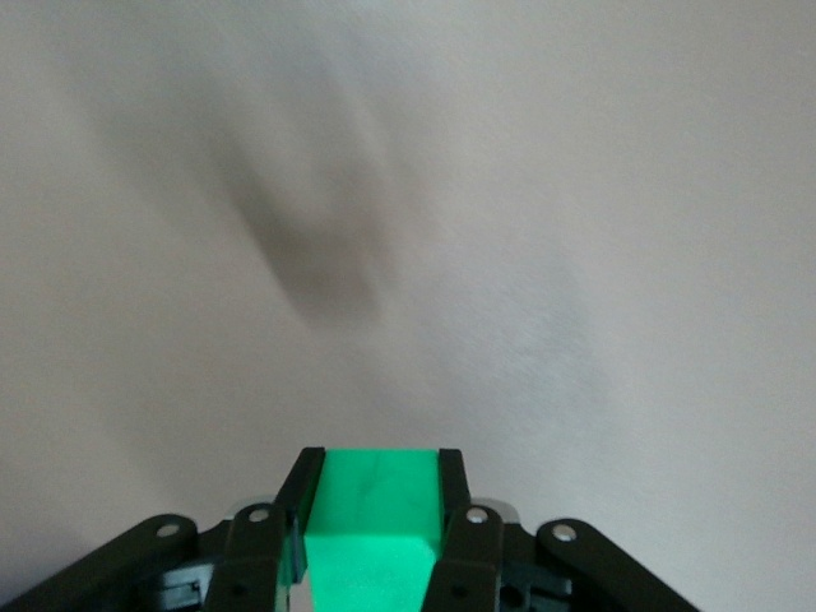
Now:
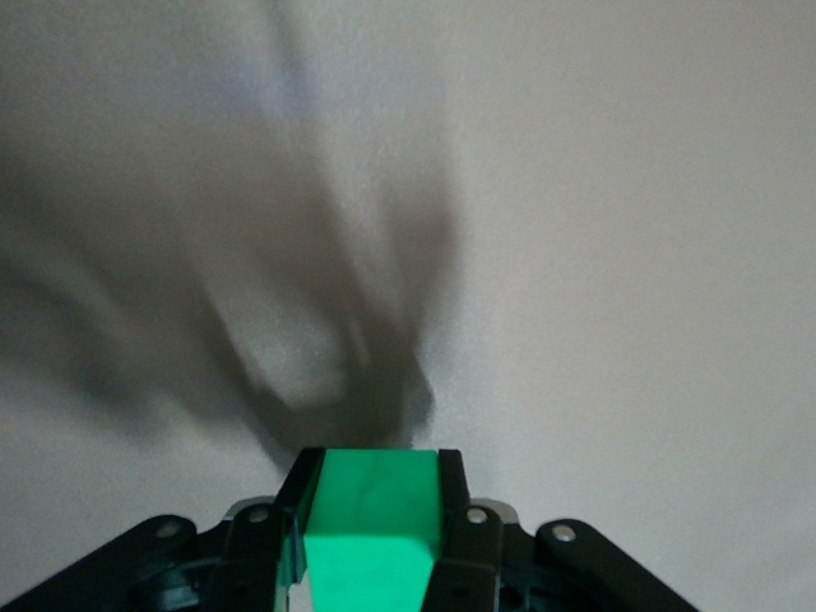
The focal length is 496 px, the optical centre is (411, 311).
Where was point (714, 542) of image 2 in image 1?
out of view
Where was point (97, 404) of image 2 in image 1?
out of view
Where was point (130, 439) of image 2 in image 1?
out of view
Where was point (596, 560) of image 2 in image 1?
on the gripper
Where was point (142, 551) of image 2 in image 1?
on the gripper
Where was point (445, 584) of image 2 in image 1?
on the gripper
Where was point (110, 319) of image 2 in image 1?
out of view
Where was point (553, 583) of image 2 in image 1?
on the gripper
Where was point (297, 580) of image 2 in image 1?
on the gripper
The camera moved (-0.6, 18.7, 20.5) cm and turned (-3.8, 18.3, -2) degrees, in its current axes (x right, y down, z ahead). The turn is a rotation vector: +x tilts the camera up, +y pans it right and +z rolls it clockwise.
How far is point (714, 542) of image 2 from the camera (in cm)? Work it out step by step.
In image 1: out of view, so can't triangulate
Depth by eye ≈ 26.0 cm
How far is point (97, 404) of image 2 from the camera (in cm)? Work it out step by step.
In image 1: out of view, so can't triangulate
Depth by eye ≈ 14.3 cm
